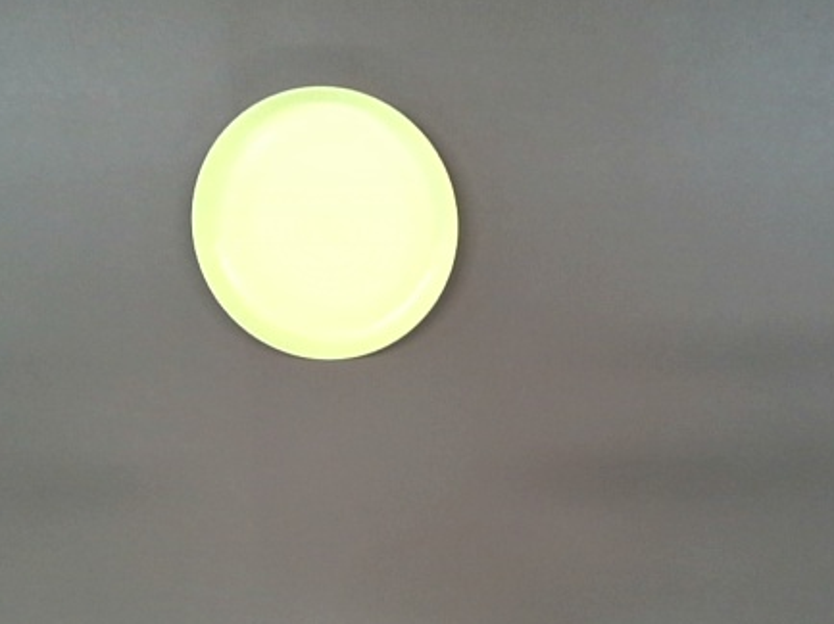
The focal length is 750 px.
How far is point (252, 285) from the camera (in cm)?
53.9
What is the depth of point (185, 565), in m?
0.614
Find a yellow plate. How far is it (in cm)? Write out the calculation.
Location: (325, 225)
Endpoints: (324, 87), (324, 358)
Size in the image = 358 - 87 = 271 px
True size ≈ 18.5 cm
Depth = focal length × true size / size in the image = 750 × 18.5 / 271 = 51.2 cm
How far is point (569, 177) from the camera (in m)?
0.520
